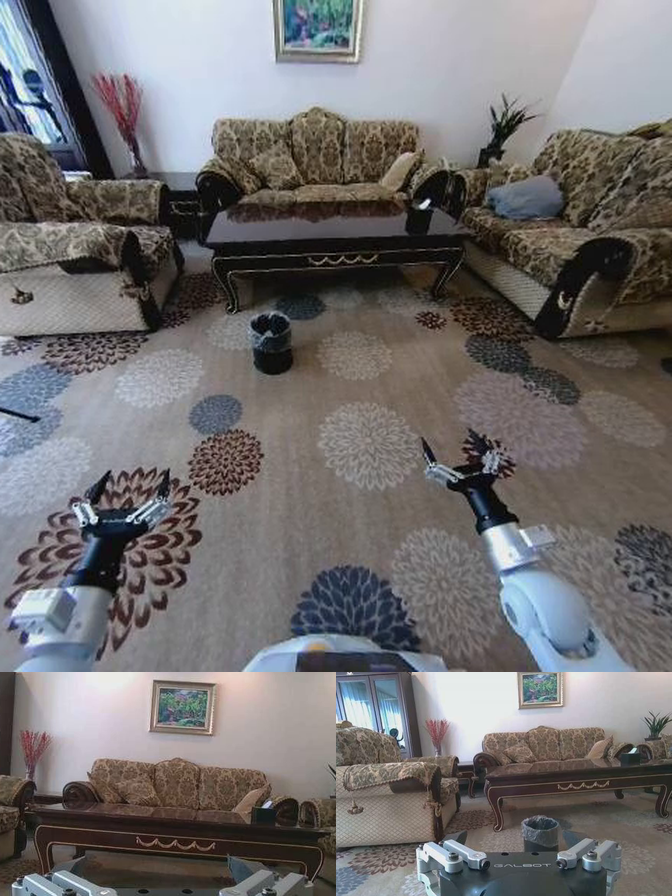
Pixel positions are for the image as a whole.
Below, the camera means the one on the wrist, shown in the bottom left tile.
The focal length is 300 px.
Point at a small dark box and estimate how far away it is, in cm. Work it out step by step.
Pixel: (263, 816)
Endpoints: (251, 815), (276, 817)
Size in the image = sqrt((276 - 251)^2 + (817 - 815)^2) = 25 px
True size ≈ 14.8 cm
Depth = focal length * true size / size in the image = 300 * 14.8 / 25 = 177.6 cm
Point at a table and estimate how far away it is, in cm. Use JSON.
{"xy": [171, 830], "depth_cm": 171.2}
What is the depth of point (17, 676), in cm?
384.3
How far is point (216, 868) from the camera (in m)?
2.605
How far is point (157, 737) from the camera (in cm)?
376.8
